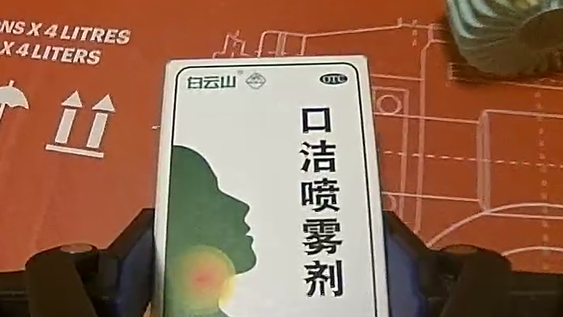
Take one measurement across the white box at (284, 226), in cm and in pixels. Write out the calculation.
True size ≈ 5.1 cm
Endpoints: (155, 226), (382, 226)
Size in the image = 382 − 155 = 227 px
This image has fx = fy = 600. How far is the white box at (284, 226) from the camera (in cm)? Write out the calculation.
Distance = focal length × true size / size in the image = 600 × 5.1 / 227 = 13.5 cm
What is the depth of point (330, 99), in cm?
14.7
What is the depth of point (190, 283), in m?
0.124
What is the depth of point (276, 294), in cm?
12.2
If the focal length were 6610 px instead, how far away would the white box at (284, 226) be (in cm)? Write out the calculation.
Distance = focal length × true size / size in the image = 6610 × 5.1 / 227 = 148.5 cm
